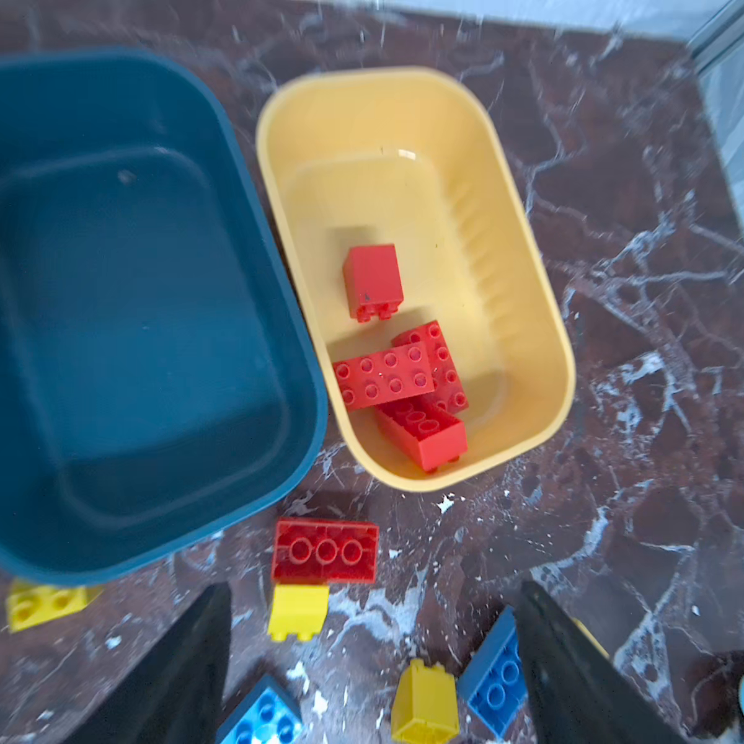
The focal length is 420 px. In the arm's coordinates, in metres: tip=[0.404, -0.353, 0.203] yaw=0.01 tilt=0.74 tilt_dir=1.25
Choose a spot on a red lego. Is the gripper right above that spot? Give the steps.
Red lego: at (323, 551)
Where the gripper would land: (288, 524)
Error right in the image ≈ 0.022 m
Error up in the image ≈ -0.016 m
Image right, in the arm's axes = (cos(yaw), sin(yaw)) = (cos(0.01), sin(0.01)) = (1.000, 0.010)
Image up, in the arm's axes = (-sin(yaw), cos(yaw)) = (-0.010, 1.000)
Move = error right × image right + error up × image up = 0.022 × (1.000, 0.010) + (-0.016) × (-0.010, 1.000) = (0.022, -0.016) m
Target = tip + move = (0.404, -0.353) + (0.022, -0.016) = (0.426, -0.369) m
Distance to move = √(0.022² + (-0.016)²) = 0.027 m
Lined up (within 0.02 m)? 0.027 ≥ 0.02, so no
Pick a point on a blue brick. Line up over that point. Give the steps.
Blue brick: at (493, 690)
Where the gripper would land: (288, 524)
Error right in the image ≈ 0.138 m
Error up in the image ≈ -0.103 m
Image right, in the arm's axes = (cos(yaw), sin(yaw)) = (cos(0.01), sin(0.01)) = (1.000, 0.010)
Image up, in the arm's axes = (-sin(yaw), cos(yaw)) = (-0.010, 1.000)
Move = error right × image right + error up × image up = 0.138 × (1.000, 0.010) + (-0.103) × (-0.010, 1.000) = (0.139, -0.102) m
Target = tip + move = (0.404, -0.353) + (0.139, -0.102) = (0.543, -0.455) m
Distance to move = √(0.139² + (-0.102)²) = 0.172 m
Lined up before moving (within 0.02 m)? 0.172 ≥ 0.02, so no
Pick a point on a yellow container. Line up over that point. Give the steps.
Yellow container: at (381, 153)
Where the gripper would land: (288, 524)
Error right in the image ≈ 0.062 m
Error up in the image ≈ 0.257 m
Image right, in the arm's axes = (cos(yaw), sin(yaw)) = (cos(0.01), sin(0.01)) = (1.000, 0.010)
Image up, in the arm's axes = (-sin(yaw), cos(yaw)) = (-0.010, 1.000)
Move = error right × image right + error up × image up = 0.062 × (1.000, 0.010) + 0.257 × (-0.010, 1.000) = (0.059, 0.258) m
Target = tip + move = (0.404, -0.353) + (0.059, 0.258) = (0.463, -0.095) m
Distance to move = √(0.059² + 0.258²) = 0.265 m
Lined up before moving (within 0.02 m)? 0.265 ≥ 0.02, so no
